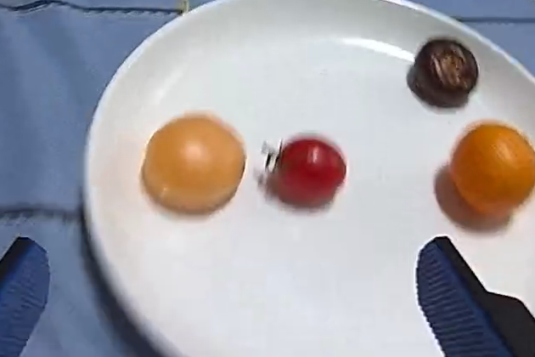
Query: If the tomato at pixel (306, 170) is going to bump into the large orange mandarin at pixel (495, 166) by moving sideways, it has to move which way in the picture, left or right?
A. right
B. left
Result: A
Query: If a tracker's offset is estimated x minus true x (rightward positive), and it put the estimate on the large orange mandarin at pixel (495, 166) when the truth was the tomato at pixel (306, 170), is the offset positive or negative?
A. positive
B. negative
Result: A
